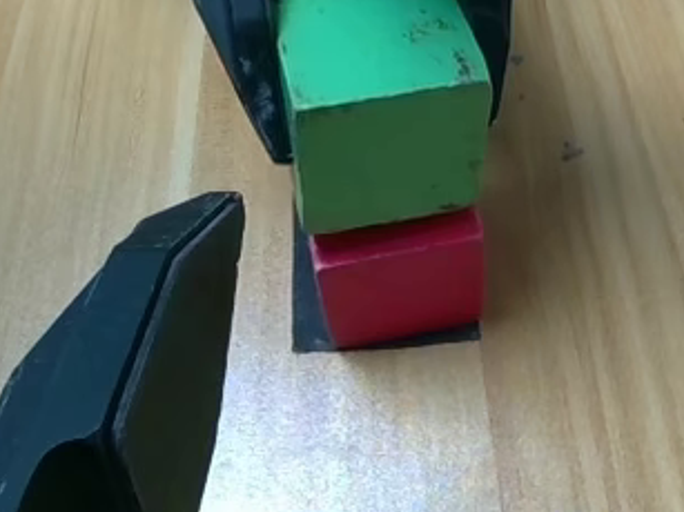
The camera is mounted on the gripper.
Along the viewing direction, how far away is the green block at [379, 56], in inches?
7.1 in
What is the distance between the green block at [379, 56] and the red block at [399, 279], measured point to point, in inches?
2.3 in
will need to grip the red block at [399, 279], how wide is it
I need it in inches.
1.6 in
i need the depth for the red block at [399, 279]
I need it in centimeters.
21.2 cm
